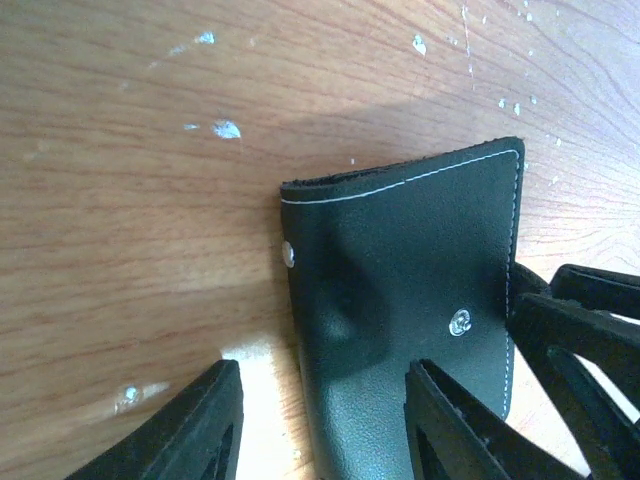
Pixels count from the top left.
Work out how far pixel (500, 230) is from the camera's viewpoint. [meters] 0.117 meters.
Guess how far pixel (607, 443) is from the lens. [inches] 3.8 inches.
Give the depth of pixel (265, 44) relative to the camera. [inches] 3.4 inches.
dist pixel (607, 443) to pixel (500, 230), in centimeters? 6.0 centimeters.
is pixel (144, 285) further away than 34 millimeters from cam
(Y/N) Y.
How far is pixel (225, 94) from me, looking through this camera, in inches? 3.3 inches.
